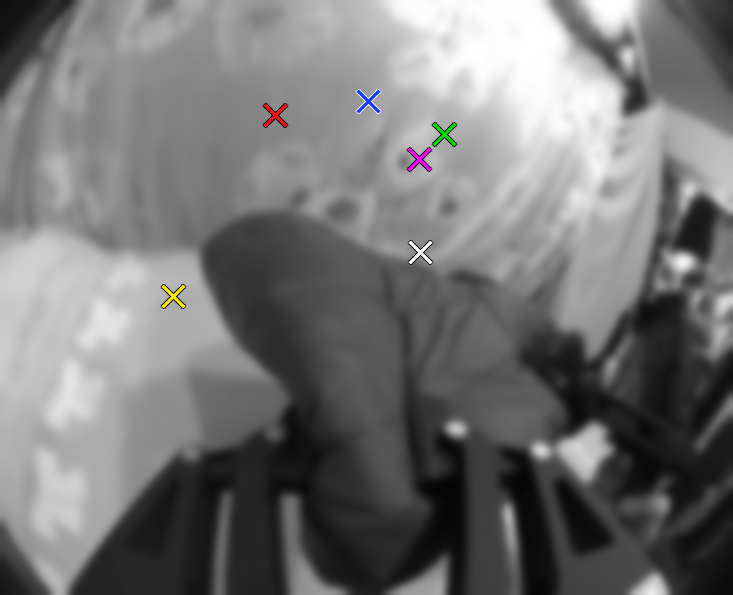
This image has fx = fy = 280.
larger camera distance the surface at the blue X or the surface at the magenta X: surface at the magenta X
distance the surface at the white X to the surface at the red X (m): 0.553
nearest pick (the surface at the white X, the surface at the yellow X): surface at the yellow X
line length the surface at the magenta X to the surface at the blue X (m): 0.197
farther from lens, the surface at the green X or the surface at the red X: surface at the green X
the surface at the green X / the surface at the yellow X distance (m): 0.674
